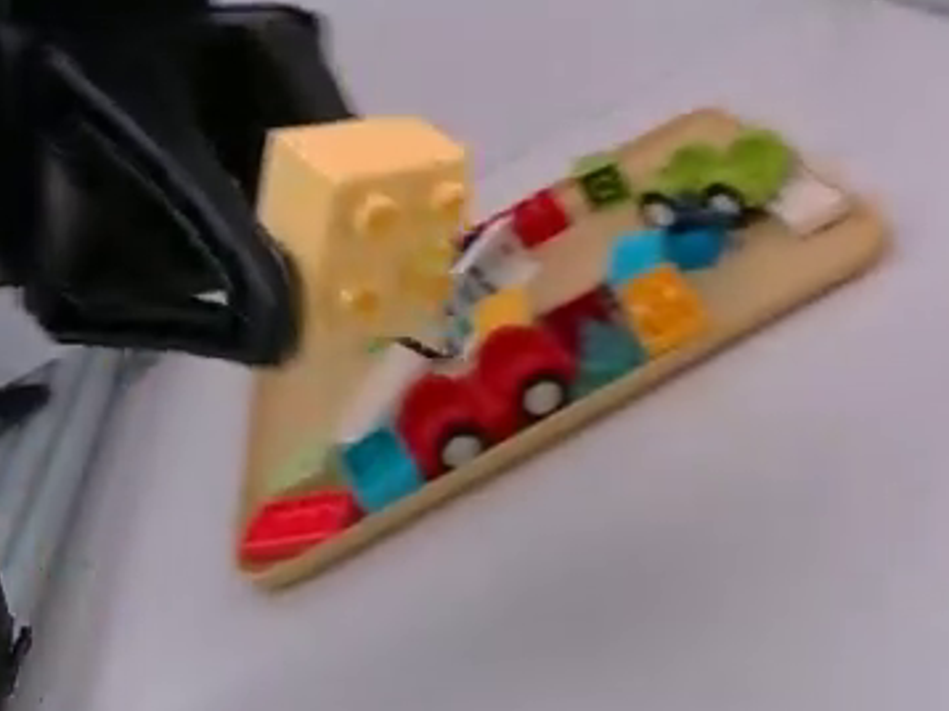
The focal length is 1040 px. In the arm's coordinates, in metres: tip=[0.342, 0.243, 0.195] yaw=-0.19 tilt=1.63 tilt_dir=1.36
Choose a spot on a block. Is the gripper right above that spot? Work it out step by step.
Block: at (364, 224)
Spot straight below the gripper: below the image
Gap right in the image ≈ -0.027 m
Gap up in the image ≈ 0.091 m
Image right, in the arm's axes = (cos(yaw), sin(yaw)) = (cos(-0.19), sin(-0.19)) = (0.982, -0.189)
Image up, in the arm's axes = (-sin(yaw), cos(yaw)) = (0.189, 0.982)
Move = gap right × image right + gap up × image up = -0.027 × (0.982, -0.189) + 0.091 × (0.189, 0.982) = (-0.009, 0.094) m
Target = tip + move = (0.342, 0.243) + (-0.009, 0.094) = (0.333, 0.337) m
Length of the move = √((-0.009)² + 0.094²) = 0.094 m
Lined up (within 0.02 m)? 0.094 ≥ 0.02, so no
